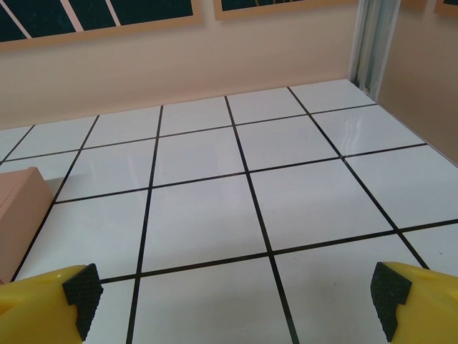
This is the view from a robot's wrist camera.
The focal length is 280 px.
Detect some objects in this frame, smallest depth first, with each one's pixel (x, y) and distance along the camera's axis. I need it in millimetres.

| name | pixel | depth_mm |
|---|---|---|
| pink box | [26, 198] | 248 |
| framed picture | [24, 24] | 387 |

